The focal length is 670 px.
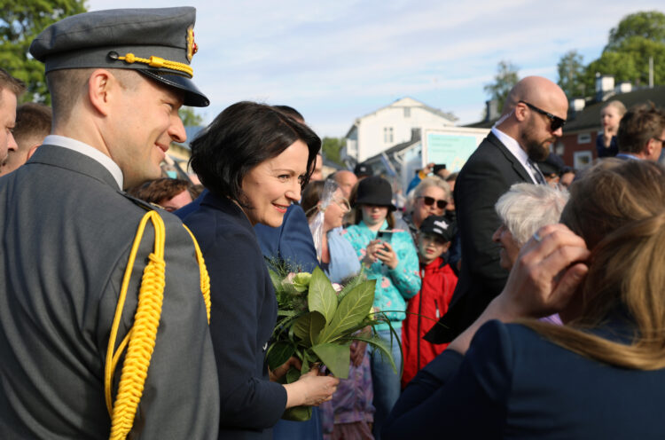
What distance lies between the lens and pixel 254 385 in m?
2.26

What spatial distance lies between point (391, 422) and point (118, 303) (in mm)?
728

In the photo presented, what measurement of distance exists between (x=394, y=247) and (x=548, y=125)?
1.82m

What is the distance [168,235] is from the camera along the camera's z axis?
170 cm

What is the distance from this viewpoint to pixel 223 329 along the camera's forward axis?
219 centimetres

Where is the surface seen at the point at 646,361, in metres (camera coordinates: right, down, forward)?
(0.62, 0.28, 1.33)

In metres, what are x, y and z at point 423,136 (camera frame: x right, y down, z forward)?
(1.45, -1.34, 10.63)

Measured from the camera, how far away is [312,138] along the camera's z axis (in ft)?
9.50

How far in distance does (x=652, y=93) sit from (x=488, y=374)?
42898 mm

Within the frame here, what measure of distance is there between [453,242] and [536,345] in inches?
234

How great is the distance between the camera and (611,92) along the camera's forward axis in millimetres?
46656

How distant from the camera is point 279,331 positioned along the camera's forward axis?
287 centimetres

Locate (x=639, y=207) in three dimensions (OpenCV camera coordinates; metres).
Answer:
(0.68, -0.03, 1.47)

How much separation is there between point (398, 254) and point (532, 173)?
5.29ft

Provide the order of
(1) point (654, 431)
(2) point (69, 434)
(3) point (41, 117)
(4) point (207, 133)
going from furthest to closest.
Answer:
(3) point (41, 117) → (4) point (207, 133) → (2) point (69, 434) → (1) point (654, 431)

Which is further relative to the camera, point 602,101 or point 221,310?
point 602,101

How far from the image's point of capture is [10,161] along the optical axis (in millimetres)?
3990

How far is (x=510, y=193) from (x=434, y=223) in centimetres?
317

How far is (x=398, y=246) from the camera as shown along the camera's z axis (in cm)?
568

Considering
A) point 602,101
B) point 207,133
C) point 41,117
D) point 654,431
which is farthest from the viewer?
point 602,101

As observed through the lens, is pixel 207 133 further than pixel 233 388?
Yes

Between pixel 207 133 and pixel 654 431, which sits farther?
pixel 207 133

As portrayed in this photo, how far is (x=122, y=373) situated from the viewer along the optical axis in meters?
1.57
